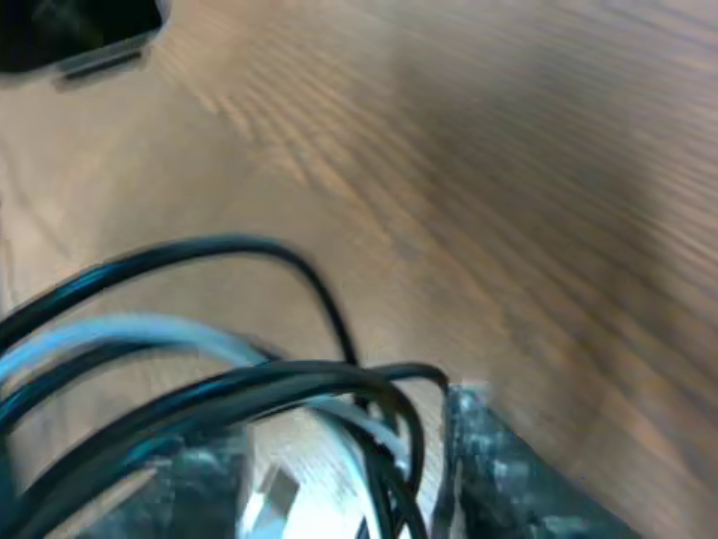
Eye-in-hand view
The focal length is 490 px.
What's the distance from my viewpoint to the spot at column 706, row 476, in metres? 0.196 metres.
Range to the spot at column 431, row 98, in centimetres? 32.6 centimetres.
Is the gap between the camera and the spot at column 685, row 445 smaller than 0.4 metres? Yes.
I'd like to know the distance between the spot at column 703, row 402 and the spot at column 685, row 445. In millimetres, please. 20 millimetres.
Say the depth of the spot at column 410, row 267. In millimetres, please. 283 millimetres.
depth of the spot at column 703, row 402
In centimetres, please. 20.6 centimetres.
